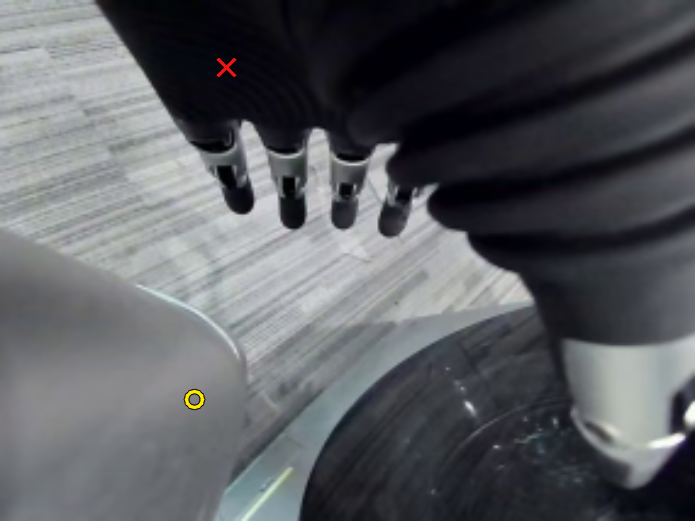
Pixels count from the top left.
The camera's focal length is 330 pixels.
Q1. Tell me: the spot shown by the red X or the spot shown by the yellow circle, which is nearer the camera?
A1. The spot shown by the red X.

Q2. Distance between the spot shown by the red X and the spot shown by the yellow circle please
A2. Around 0.157 m.

